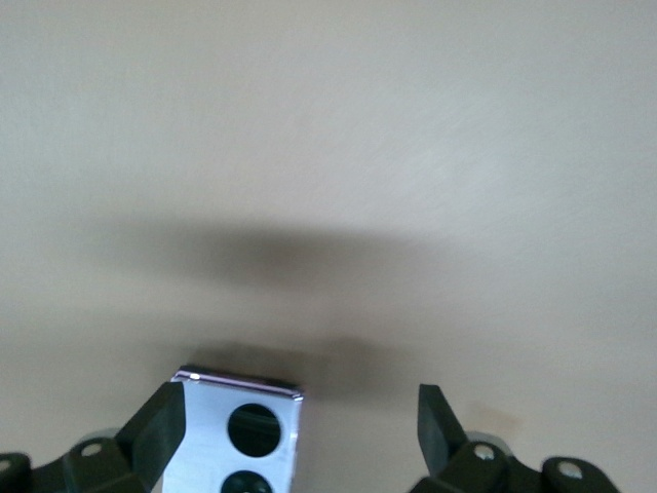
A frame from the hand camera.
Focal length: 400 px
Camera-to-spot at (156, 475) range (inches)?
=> ~5 inches
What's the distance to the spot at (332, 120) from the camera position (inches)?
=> ~8 inches
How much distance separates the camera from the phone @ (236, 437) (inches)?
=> ~8 inches
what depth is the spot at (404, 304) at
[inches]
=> ~9 inches
